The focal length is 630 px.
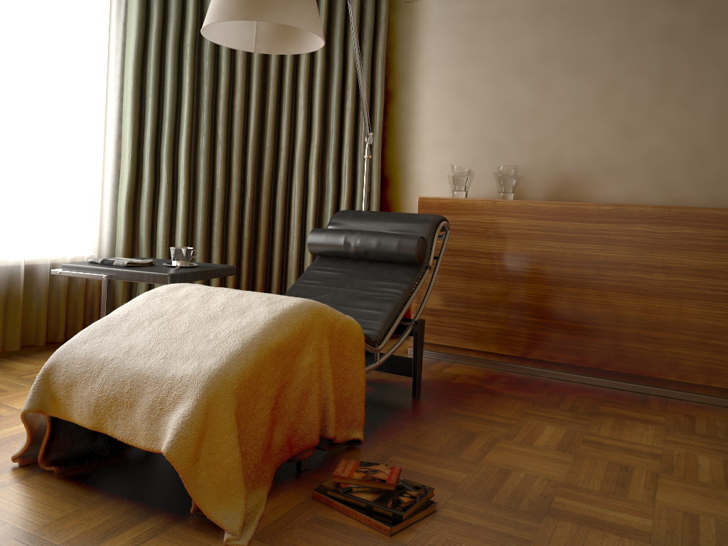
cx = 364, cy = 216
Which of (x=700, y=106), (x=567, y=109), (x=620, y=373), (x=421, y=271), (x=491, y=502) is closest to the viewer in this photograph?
(x=491, y=502)

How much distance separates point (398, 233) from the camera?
2815 mm

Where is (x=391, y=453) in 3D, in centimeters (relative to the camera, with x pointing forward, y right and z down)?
(208, 9, 79)

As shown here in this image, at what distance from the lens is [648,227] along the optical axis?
299 cm

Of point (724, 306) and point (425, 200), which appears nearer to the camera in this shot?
point (724, 306)

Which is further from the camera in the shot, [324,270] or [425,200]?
[425,200]

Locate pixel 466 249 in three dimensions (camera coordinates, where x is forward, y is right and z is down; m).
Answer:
(3.40, 0.55, 0.18)

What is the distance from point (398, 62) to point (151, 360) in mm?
2897

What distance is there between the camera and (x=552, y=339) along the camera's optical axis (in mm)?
3182

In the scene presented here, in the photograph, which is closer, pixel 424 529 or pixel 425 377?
pixel 424 529

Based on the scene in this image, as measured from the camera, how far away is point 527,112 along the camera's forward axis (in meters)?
3.70

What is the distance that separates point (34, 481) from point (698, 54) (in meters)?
3.47

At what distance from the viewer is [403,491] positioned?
1.71 metres

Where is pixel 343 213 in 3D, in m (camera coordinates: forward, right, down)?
(3.14, -0.10, -0.01)

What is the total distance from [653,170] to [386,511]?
2.54 metres

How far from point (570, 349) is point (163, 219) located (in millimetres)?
2274

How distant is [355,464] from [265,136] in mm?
2346

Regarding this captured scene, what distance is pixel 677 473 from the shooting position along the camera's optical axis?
2.04 meters

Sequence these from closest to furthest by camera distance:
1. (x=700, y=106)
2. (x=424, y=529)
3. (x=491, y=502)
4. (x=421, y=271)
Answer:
(x=424, y=529)
(x=491, y=502)
(x=421, y=271)
(x=700, y=106)

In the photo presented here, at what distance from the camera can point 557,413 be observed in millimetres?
2611

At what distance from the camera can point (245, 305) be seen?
1.90 metres

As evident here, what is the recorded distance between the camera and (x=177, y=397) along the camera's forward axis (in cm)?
155

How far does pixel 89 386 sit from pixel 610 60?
308 cm
